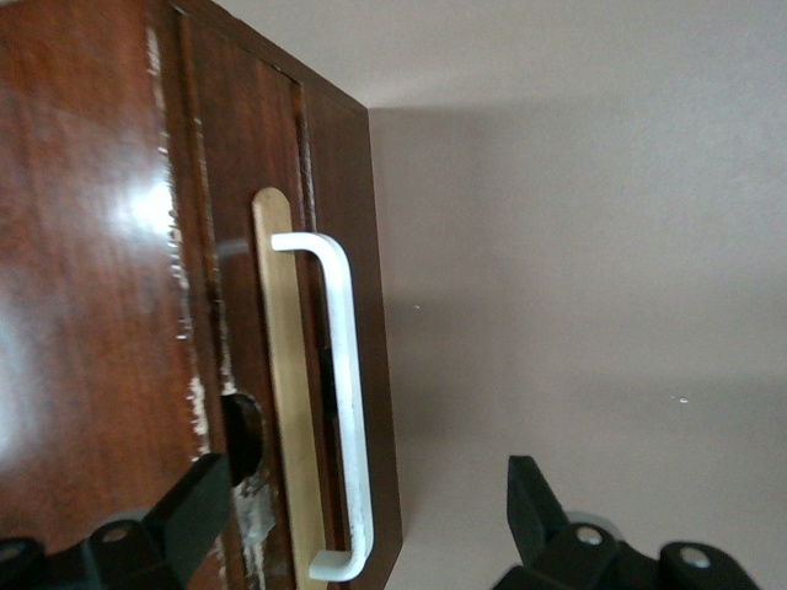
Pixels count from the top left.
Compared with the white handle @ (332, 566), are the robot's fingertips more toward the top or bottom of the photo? Top
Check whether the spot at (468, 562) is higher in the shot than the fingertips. No
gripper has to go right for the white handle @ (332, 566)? No
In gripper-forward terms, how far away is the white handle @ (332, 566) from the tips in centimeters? 5.3
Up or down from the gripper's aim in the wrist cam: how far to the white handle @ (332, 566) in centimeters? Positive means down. 6.8
